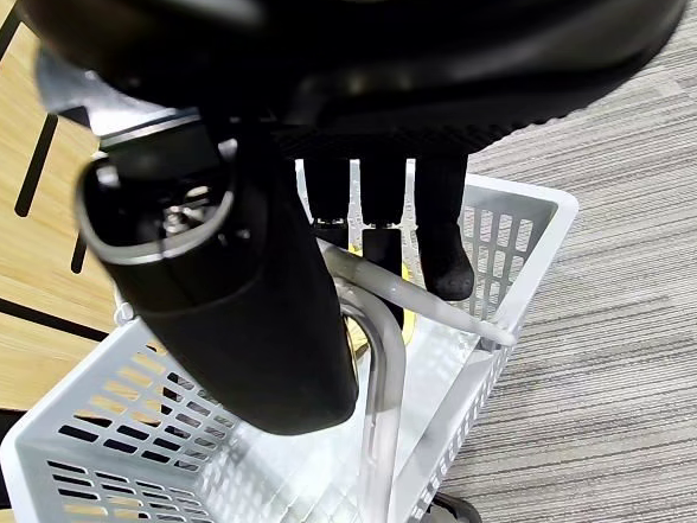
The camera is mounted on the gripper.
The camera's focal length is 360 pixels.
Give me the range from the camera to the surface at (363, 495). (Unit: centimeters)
That's 13.6 centimeters.
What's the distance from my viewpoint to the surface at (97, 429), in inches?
Somewhere near 10.9 inches.
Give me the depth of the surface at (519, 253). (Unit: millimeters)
Somewhere near 277 millimeters.
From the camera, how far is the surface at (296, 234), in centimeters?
It's 6.5 centimeters away.
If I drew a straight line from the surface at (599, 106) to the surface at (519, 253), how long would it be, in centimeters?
I get 72.3 centimeters.
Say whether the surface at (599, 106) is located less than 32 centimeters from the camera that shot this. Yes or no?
No
